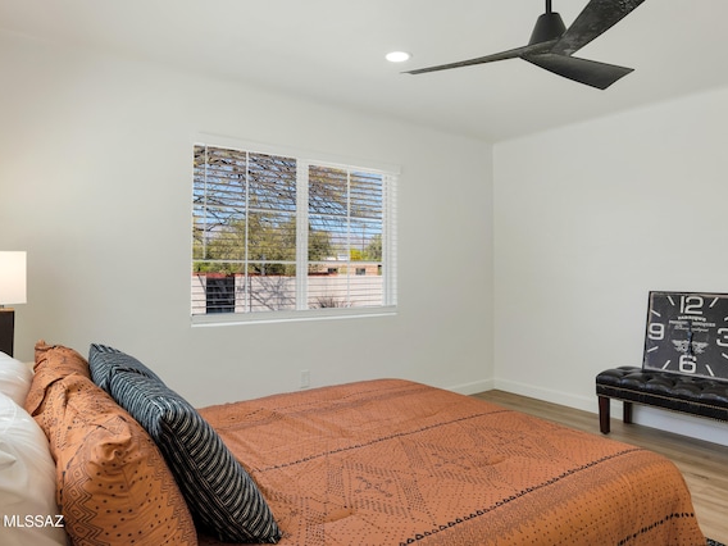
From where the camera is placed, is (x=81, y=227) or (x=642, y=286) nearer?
(x=81, y=227)

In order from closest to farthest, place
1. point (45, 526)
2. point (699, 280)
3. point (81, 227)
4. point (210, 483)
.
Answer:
point (45, 526) < point (210, 483) < point (81, 227) < point (699, 280)

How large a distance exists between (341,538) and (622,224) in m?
4.04

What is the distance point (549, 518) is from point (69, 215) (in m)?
3.00

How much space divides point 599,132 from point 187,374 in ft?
12.9

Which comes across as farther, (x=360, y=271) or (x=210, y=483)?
(x=360, y=271)

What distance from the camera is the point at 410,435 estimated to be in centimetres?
198

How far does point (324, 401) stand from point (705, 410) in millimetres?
2587

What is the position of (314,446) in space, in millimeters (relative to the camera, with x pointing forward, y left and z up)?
(1840, 177, -624)

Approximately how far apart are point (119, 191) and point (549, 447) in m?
2.86

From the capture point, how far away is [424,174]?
4833mm

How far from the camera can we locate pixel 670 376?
3795mm

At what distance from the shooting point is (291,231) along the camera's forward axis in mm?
4053

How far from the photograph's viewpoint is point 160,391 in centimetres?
135

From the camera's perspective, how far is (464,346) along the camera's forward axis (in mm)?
5147

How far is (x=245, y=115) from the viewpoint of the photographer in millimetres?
3761

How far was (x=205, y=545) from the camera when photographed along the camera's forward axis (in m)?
1.18

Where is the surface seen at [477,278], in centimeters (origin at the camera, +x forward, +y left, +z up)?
(528, -117, -6)

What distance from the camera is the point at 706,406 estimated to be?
333 cm

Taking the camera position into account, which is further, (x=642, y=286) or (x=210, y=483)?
(x=642, y=286)

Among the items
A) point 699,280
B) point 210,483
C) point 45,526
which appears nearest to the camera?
point 45,526

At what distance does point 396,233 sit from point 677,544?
326 cm

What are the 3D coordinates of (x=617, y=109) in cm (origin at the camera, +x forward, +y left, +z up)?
(426, -210, 136)
